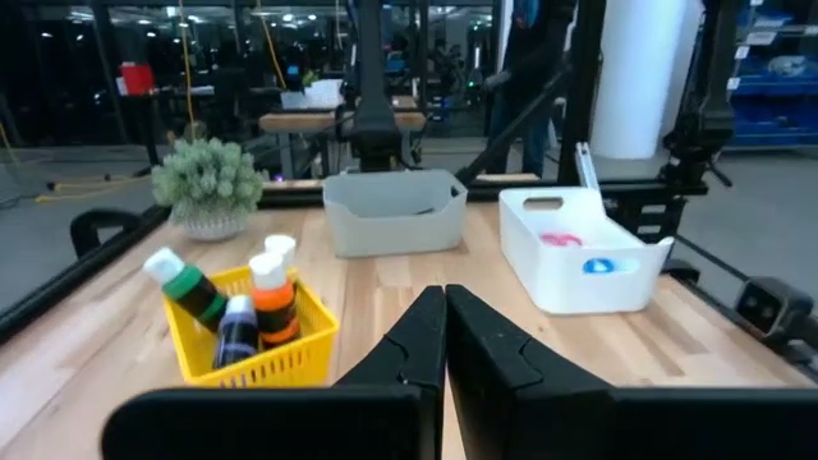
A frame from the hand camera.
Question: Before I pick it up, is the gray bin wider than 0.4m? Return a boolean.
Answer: false

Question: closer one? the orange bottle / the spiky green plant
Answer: orange bottle

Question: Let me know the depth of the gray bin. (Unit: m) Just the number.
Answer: 0.669

